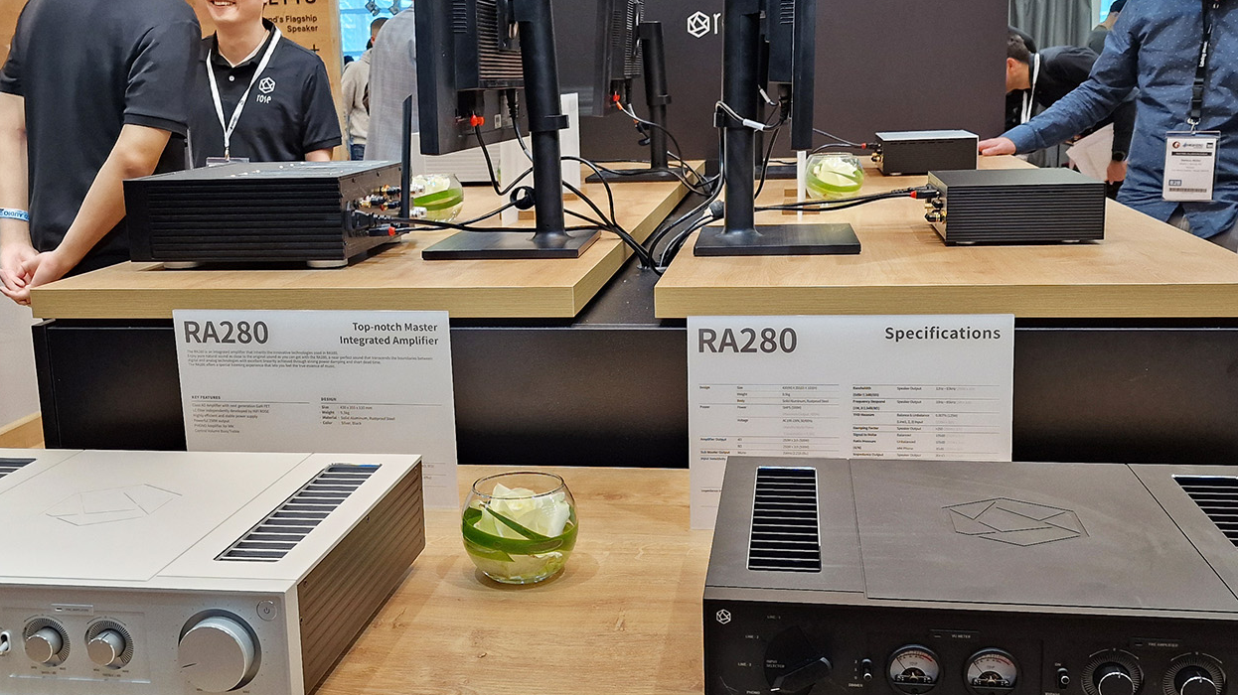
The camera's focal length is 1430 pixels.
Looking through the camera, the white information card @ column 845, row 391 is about 50.2 in away.
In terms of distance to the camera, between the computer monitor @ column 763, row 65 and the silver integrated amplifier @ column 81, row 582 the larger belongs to the computer monitor.
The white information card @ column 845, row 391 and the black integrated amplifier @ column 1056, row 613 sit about 15.8 in from each other.
